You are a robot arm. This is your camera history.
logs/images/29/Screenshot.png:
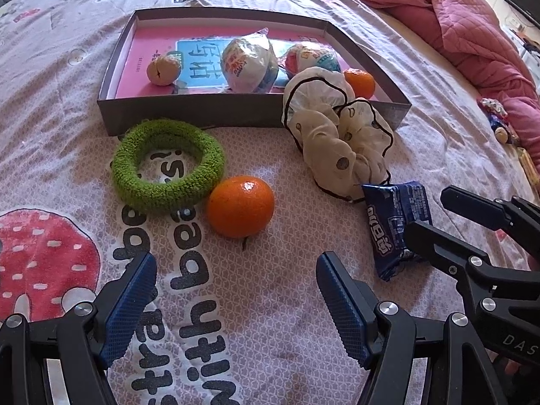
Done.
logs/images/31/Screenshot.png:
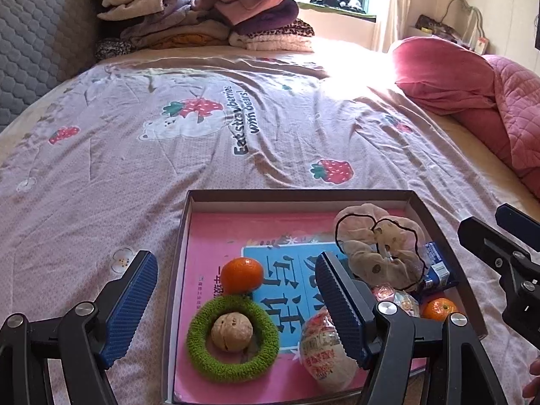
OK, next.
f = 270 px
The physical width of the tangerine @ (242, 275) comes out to four centimetres.
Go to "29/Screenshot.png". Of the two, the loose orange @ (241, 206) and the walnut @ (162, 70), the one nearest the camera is the loose orange.
